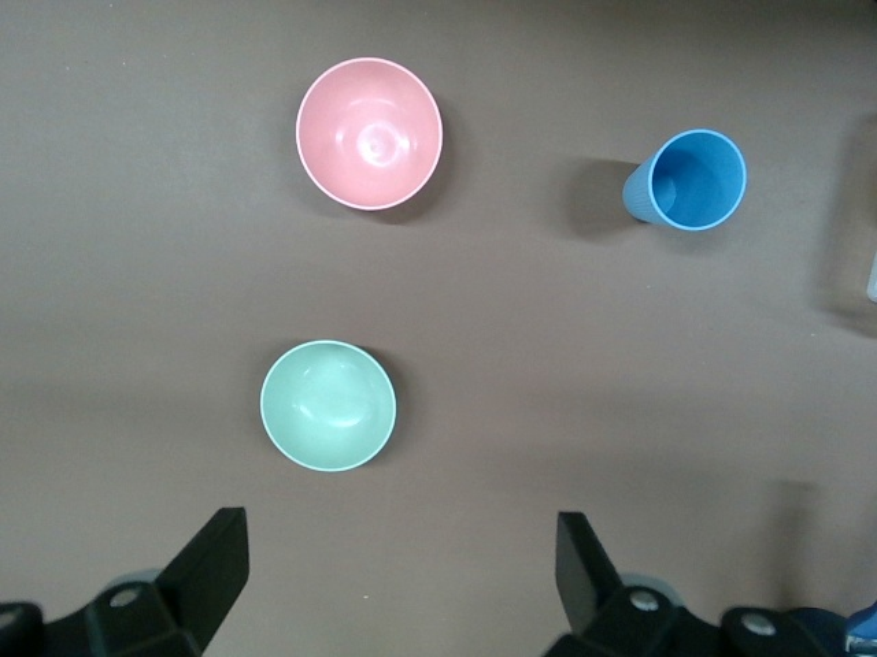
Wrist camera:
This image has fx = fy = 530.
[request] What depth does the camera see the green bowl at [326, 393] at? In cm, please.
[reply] About 57.4 cm.
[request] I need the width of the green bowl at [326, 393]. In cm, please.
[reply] I'd say 13.7 cm.
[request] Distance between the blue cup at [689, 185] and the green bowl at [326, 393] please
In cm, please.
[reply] Approximately 42.7 cm.
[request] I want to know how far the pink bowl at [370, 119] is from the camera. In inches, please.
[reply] Around 20.6 in.
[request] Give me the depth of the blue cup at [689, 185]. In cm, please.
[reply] The depth is 51.6 cm.
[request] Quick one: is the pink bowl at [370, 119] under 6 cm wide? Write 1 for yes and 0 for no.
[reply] 0
